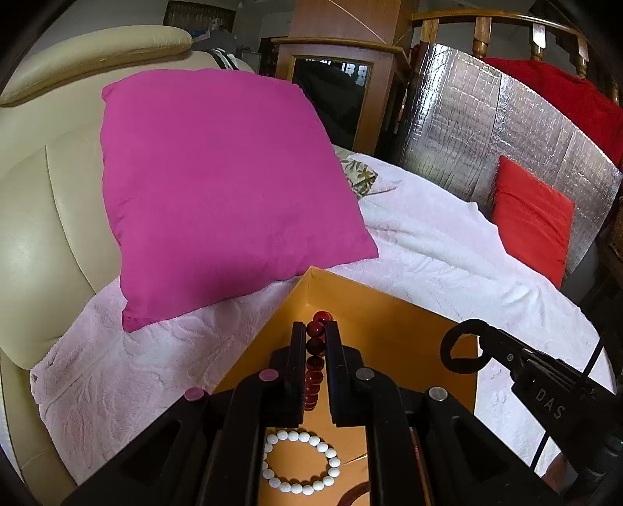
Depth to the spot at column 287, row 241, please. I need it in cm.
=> It's about 27.8 centimetres away.
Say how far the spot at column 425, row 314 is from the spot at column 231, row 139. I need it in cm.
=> approx 29.2 centimetres
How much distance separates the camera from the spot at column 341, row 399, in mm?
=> It's about 66 millimetres away.
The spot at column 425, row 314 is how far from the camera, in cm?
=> I'd estimate 22.4 centimetres.
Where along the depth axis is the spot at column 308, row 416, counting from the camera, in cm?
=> 18.7 centimetres or so.
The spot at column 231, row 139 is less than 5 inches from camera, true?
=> No.
